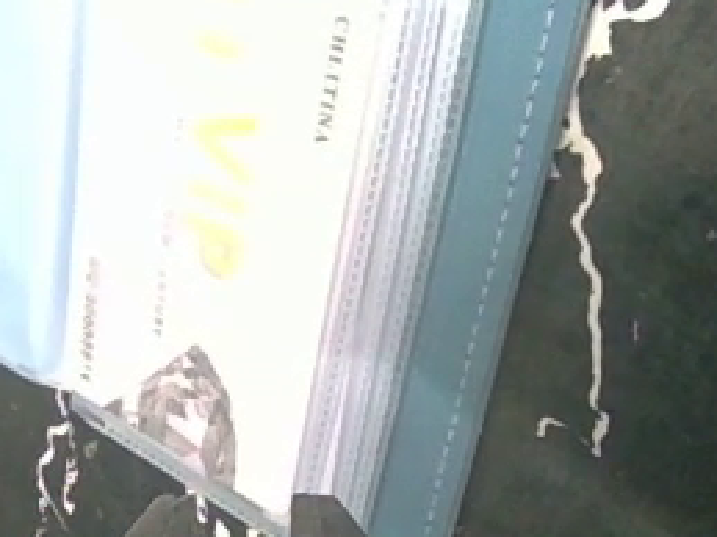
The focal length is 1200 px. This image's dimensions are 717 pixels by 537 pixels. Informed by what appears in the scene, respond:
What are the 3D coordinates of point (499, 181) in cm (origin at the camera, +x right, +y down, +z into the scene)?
(1.8, -1.1, 16.4)

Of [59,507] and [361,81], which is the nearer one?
[361,81]

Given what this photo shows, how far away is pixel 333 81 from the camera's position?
168 mm

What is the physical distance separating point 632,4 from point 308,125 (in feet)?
0.15

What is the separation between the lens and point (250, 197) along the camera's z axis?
0.18 metres

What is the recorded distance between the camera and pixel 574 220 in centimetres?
16.6

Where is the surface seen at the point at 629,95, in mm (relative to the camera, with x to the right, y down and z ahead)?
(34, -22, 157)

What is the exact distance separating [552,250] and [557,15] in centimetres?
3.3

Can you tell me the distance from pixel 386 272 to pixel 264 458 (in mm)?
41

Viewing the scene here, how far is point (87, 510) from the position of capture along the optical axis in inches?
9.67

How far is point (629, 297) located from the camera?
164 millimetres

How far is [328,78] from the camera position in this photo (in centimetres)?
16.8

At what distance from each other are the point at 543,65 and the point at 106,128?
7.6 cm

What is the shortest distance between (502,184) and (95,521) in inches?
5.00

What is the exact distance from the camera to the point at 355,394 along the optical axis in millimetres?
182

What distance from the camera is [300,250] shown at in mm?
178

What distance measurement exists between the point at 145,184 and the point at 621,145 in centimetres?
7.6

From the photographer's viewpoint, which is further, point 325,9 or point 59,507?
point 59,507

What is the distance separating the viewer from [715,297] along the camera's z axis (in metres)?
0.16

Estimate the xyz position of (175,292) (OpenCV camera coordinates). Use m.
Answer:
(-0.030, 0.004, 0.195)
